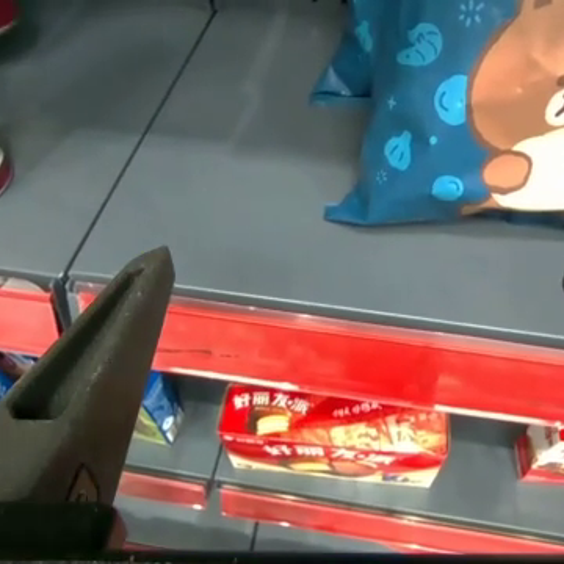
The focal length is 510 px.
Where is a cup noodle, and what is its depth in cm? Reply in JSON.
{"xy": [292, 431], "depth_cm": 53.1}
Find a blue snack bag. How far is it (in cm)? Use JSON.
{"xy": [343, 85], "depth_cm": 34.8}
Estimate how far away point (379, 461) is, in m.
0.548
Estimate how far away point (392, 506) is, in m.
0.591
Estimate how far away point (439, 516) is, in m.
0.586
